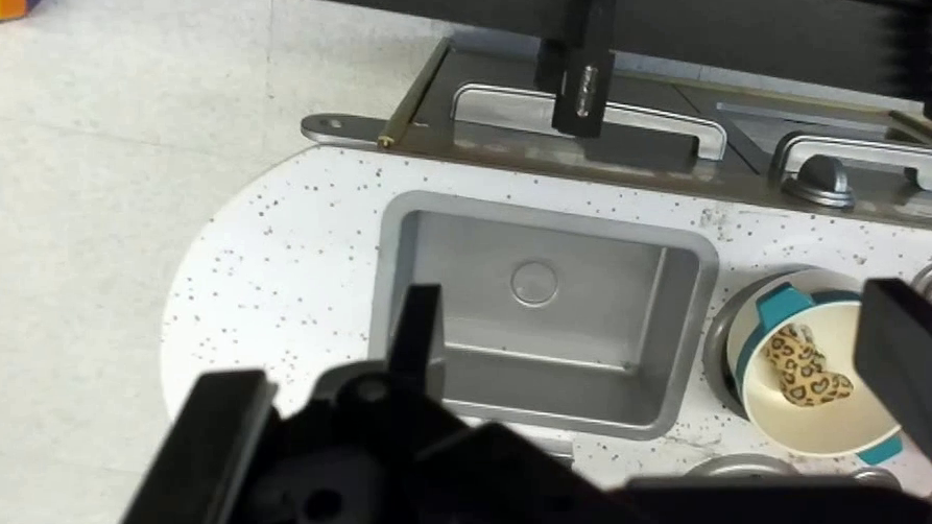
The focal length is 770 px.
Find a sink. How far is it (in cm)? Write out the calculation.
Pixel: (588, 292)
Opposite edges: (374, 290), (699, 342)
Span in pixels = sqrt((699 - 374)^2 + (342 - 290)^2) = 329 px
Real span ≈ 26.3 cm
Distance = focal length * real span / span in pixels = 770 * 26.3 / 329 = 61.6 cm
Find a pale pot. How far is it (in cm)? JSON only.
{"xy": [829, 429], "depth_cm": 58.2}
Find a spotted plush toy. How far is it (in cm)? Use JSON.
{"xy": [805, 372], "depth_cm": 57.6}
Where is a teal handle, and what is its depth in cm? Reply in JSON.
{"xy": [781, 305], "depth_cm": 55.6}
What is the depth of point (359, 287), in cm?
61.0
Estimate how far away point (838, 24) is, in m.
0.34
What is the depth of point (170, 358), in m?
0.64
